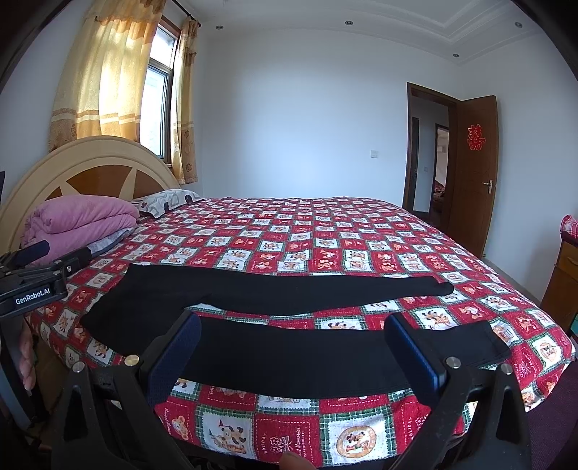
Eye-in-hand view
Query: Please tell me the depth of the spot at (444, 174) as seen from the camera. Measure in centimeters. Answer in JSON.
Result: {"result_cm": 364.1}
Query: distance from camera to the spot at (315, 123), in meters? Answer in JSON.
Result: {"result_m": 2.231}
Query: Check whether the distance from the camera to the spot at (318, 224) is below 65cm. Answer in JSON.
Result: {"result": false}
